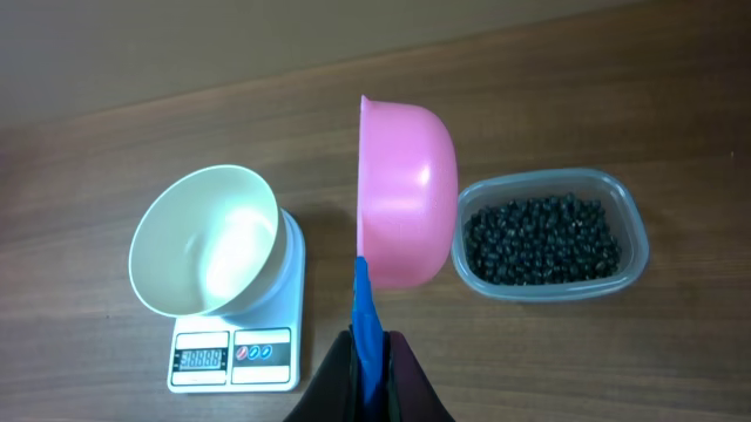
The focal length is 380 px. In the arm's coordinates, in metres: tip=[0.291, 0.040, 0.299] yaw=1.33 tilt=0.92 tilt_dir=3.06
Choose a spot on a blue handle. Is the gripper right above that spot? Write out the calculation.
Blue handle: at (370, 322)
Going straight down, the gripper lands at: (438, 392)
Error right in the image ≈ 0.003 m
Error up in the image ≈ 0.003 m
Image right, in the arm's axes = (cos(yaw), sin(yaw)) = (cos(1.33), sin(1.33)) = (0.238, 0.971)
Image up, in the arm's axes = (-sin(yaw), cos(yaw)) = (-0.971, 0.238)
Move = error right × image right + error up × image up = 0.003 × (0.238, 0.971) + 0.003 × (-0.971, 0.238) = (-0.002, 0.004) m
Goal = tip + move = (0.291, 0.040) + (-0.002, 0.004) = (0.289, 0.044) m
Length of the move = √((-0.002)² + 0.004²) = 0.004 m
Lined up (within 0.02 m)? 0.004 < 0.02, so yes
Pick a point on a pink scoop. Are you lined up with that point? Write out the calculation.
Pink scoop: at (405, 194)
Going straight down, the gripper lands at: (438, 392)
Error right in the image ≈ 0.010 m, after correcting for the viewing angle (in raw pixels, the point is left of the landing spot)
Error up in the image ≈ 0.042 m
Image right, in the arm's axes = (cos(yaw), sin(yaw)) = (cos(1.33), sin(1.33)) = (0.238, 0.971)
Image up, in the arm's axes = (-sin(yaw), cos(yaw)) = (-0.971, 0.238)
Move = error right × image right + error up × image up = 0.010 × (0.238, 0.971) + 0.042 × (-0.971, 0.238) = (-0.038, 0.020) m
Goal = tip + move = (0.291, 0.040) + (-0.038, 0.020) = (0.253, 0.060) m
Length of the move = √((-0.038)² + 0.020²) = 0.043 m
Lined up (within 0.02 m)? 0.043 ≥ 0.02, so no
